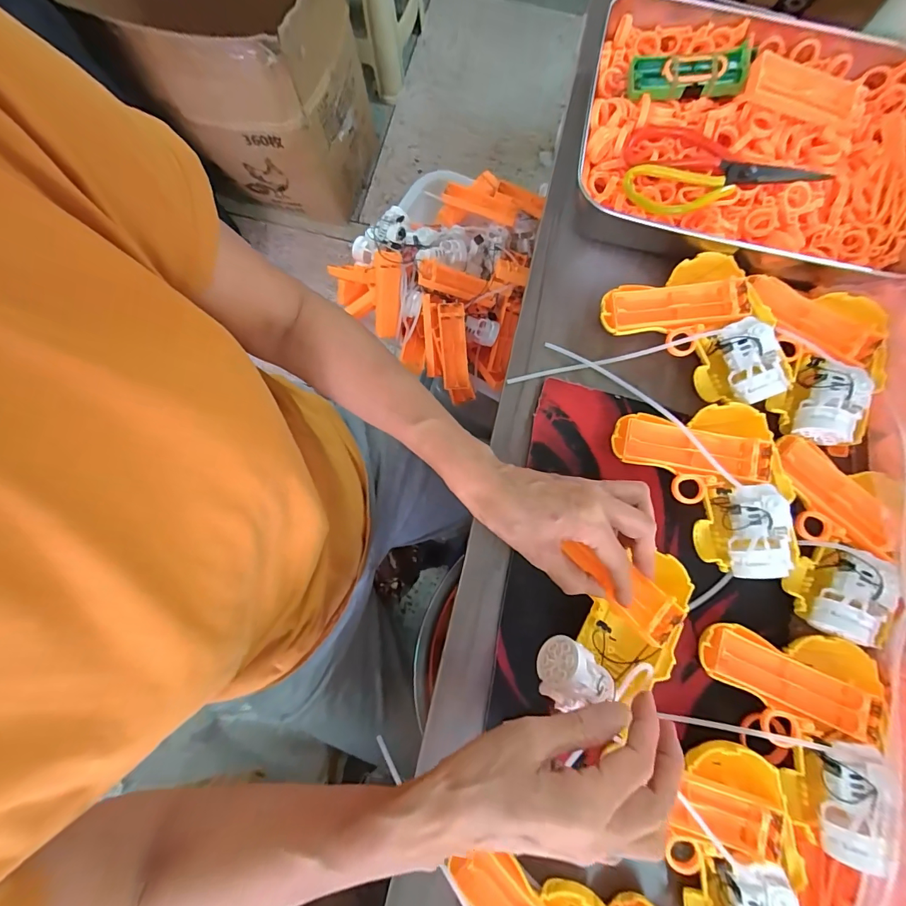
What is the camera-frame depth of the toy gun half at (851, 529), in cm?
32.0
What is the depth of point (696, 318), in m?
0.330
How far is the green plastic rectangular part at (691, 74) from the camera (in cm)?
36.7
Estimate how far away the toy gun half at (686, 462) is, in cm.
32.5
